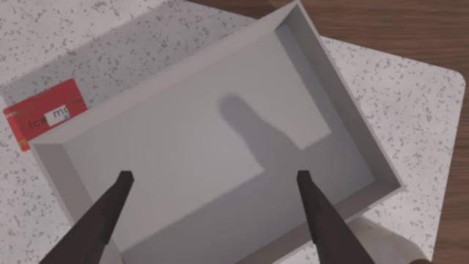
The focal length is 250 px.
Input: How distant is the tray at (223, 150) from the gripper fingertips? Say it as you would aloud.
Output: Sixteen centimetres.
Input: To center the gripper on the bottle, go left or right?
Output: Right.
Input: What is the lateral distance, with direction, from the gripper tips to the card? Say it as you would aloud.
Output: Twenty-one centimetres to the left.
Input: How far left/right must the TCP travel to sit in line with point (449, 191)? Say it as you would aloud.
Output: Twenty-seven centimetres to the right.
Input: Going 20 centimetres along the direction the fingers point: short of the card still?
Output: No.
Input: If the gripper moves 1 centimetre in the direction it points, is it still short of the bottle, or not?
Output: Yes.
